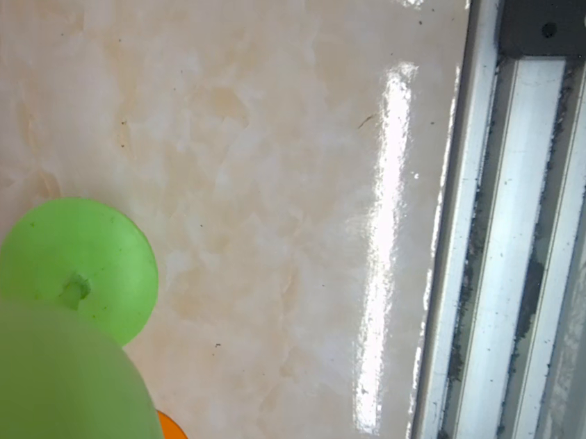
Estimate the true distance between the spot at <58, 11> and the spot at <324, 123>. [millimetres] 145 mm
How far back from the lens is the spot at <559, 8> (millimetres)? 249 mm
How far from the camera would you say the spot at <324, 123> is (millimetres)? 250 mm
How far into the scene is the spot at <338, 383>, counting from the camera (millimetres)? 269 mm
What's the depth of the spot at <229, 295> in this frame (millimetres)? 254 mm
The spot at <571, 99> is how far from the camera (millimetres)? 269 mm
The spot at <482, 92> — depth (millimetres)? 258 mm
